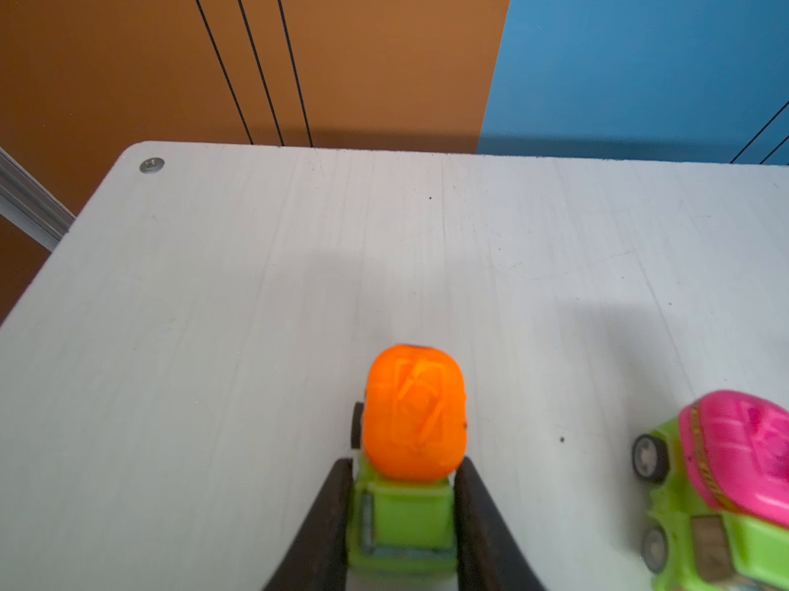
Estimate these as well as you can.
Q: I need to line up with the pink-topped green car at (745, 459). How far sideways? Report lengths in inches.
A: 3 to the right
